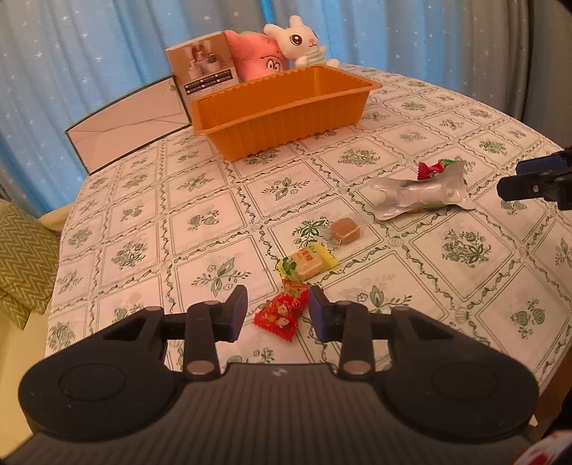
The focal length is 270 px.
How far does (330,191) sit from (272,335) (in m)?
0.17

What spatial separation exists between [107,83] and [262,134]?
2.462 feet

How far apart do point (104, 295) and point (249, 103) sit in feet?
1.36

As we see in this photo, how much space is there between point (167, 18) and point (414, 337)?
3.110ft

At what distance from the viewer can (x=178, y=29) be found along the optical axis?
2.082 ft

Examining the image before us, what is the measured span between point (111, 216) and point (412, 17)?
1.07m

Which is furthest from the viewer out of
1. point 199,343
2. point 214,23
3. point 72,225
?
point 214,23

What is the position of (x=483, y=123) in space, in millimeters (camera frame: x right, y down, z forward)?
(352, -177, 337)

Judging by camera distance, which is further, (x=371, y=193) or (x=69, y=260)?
(x=69, y=260)

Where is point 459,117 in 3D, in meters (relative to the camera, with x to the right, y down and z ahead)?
(0.316, -0.192, 0.364)

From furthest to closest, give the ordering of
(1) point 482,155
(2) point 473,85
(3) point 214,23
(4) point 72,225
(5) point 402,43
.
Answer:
(2) point 473,85 > (5) point 402,43 > (3) point 214,23 > (4) point 72,225 > (1) point 482,155

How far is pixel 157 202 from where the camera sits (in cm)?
34.4

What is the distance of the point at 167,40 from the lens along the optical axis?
64.7cm

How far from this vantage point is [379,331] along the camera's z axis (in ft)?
0.29

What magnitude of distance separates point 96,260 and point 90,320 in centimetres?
9.2

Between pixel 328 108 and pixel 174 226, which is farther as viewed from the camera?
pixel 328 108

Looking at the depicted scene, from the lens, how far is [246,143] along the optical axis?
0.35 m

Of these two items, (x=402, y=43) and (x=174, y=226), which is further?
(x=402, y=43)

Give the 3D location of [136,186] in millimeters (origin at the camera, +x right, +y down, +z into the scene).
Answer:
(-233, -65, 388)

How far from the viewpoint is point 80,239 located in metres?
0.32

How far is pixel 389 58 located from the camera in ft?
2.63

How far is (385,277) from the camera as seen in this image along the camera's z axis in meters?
0.20

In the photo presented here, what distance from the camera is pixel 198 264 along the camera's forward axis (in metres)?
0.25
